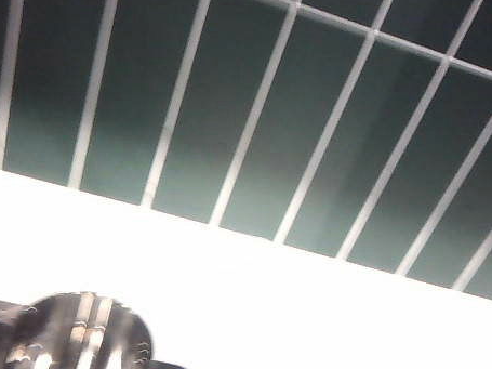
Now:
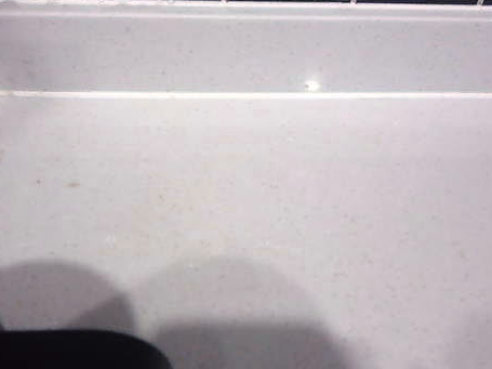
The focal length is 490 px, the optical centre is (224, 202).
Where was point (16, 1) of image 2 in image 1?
[105, 202]
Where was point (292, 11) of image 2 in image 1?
[245, 241]
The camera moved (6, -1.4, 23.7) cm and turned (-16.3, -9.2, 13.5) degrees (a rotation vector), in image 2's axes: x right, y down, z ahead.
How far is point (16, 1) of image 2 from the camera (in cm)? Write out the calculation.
Same point in image 1: (105, 202)
Lens distortion: small
Corrected for the turn = (105, 202) rotated by (16.3, 9.2, -13.5) degrees = (170, 81)
Shift in x = 170 - 16 = 154 px
Pixels from centre = 170 - 224 = -54 px
Depth = (focal length × move right - pixels from centre × move ahead) / shift = (490 × 6 - (-54) × 23.7) / 154 = (2940 - (-1279.8)) / 154 = 4219.8 / 154 = 27.4 cm
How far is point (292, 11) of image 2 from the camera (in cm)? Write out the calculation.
Same point in image 1: (245, 241)
Lens distortion: small
Corrected for the turn = (245, 241) rotated by (16.3, 9.2, -13.5) degrees = (318, 85)
Shift in y = 85 - 11 = 74 px
Pixels from centre = 85 - 202 = -117 px
Depth = (focal length × move down - pixels from centre × move ahead) / shift = (490 × (-1.4) - (-117) × 23.7) / 74 = (-686 - (-2772.9)) / 74 = 2086.9 / 74 = 28.2 cm
